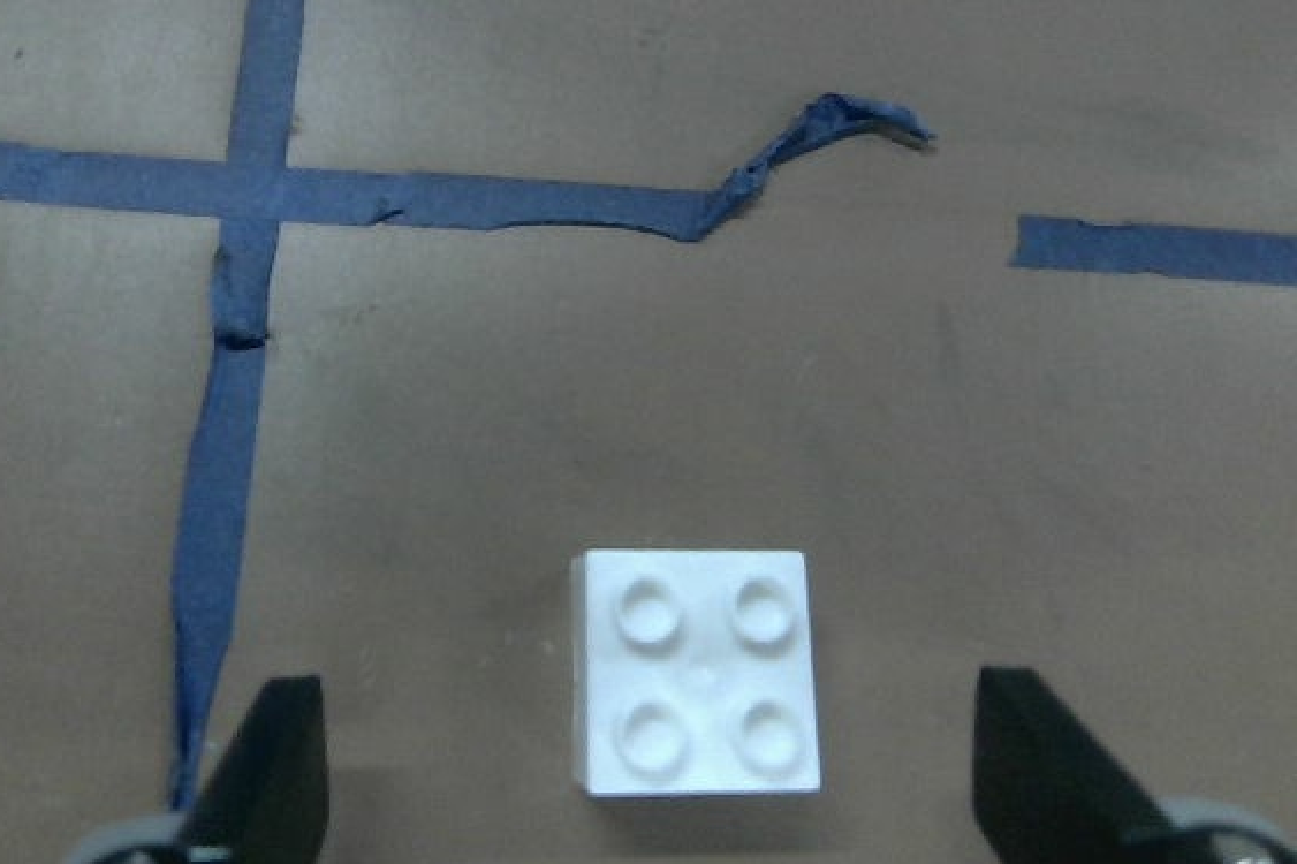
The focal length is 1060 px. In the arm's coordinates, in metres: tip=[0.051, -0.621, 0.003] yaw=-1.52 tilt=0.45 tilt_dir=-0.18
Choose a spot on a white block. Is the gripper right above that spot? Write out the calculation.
White block: at (694, 692)
Where the gripper would land: (645, 706)
Gap right in the picture ≈ 0.004 m
Gap up in the picture ≈ 0.002 m
Picture right, in the arm's axes = (cos(yaw), sin(yaw)) = (cos(-1.52), sin(-1.52)) = (0.051, -0.999)
Picture up, in the arm's axes = (-sin(yaw), cos(yaw)) = (0.999, 0.051)
Move = gap right * picture right + gap up * picture up = 0.004 * (0.051, -0.999) + 0.002 * (0.999, 0.051) = (0.002, -0.004) m
Target = tip + move = (0.051, -0.621) + (0.002, -0.004) = (0.053, -0.625) m
Distance to move = sqrt(0.002^2 + (-0.004)^2) = 0.004 m
Lined up (within 0.02 m)? 0.004 < 0.02, so yes
